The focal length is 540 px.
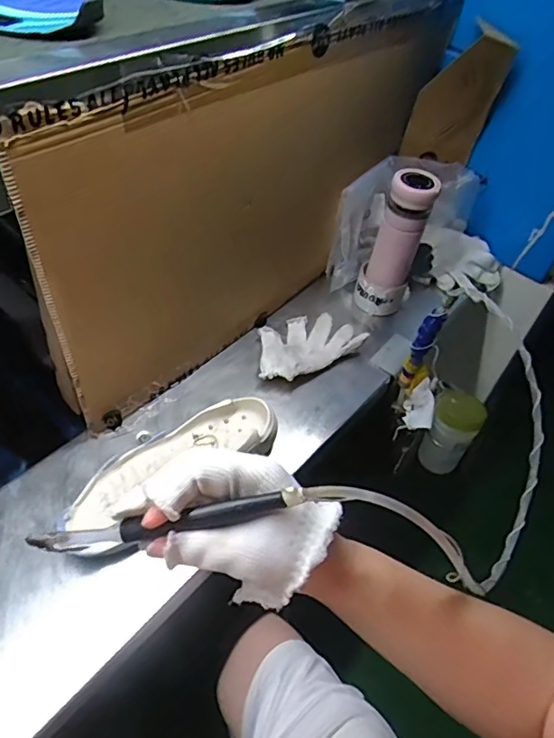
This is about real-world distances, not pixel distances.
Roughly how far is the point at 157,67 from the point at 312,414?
463mm

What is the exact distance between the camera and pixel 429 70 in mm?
863

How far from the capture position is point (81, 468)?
0.66 m

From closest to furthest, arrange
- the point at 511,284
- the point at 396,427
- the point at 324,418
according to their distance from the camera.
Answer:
1. the point at 324,418
2. the point at 396,427
3. the point at 511,284

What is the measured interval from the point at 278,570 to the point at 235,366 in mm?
491

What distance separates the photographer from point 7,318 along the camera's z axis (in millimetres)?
807

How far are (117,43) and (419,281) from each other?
679 millimetres

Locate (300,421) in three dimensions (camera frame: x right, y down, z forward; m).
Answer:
(0.034, 0.074, 0.751)

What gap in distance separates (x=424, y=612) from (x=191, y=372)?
1.699 feet

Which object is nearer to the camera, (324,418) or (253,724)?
(253,724)

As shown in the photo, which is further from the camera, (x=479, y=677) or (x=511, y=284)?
(x=511, y=284)

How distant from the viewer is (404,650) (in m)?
0.34

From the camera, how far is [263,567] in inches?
12.09

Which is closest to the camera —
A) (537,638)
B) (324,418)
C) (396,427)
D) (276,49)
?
(537,638)

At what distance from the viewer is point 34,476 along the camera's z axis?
64.4 centimetres

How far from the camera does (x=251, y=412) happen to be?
0.70m

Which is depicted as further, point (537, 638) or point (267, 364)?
point (267, 364)

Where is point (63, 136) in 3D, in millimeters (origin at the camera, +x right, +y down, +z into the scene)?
(-172, -187, 431)

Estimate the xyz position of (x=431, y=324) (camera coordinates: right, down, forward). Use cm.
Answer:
(20.8, -6.0, 71.9)

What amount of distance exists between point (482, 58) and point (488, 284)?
0.41 m

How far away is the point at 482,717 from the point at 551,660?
0.193 ft

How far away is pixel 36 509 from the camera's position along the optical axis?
2.024ft

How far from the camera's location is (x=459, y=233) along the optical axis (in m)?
1.02
